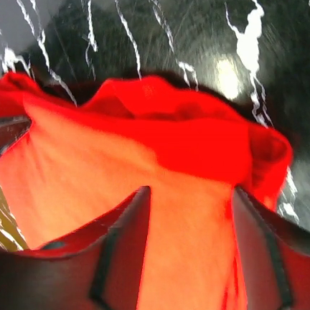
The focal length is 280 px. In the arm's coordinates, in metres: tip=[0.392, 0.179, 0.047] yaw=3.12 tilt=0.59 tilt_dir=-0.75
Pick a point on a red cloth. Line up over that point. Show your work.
Red cloth: pixel (177, 146)
Where the gripper would land: (196, 187)
Offset right in the picture ≈ -0.013 m
Offset up in the picture ≈ 0.019 m
Picture right, in the arm's axes = (cos(yaw), sin(yaw)) = (cos(3.12), sin(3.12)) = (-1.000, 0.022)
Picture up, in the arm's axes = (-sin(yaw), cos(yaw)) = (-0.022, -1.000)
Move = offset right · picture right + offset up · picture up = -0.013 · (-1.000, 0.022) + 0.019 · (-0.022, -1.000) = (0.013, -0.019) m
Target = tip + move = (0.392, 0.179) + (0.013, -0.019) = (0.405, 0.160) m
Length of the move = √(0.013² + (-0.019)²) = 0.023 m
Already lined up (within 0.02 m)? 0.023 ≥ 0.02, so no
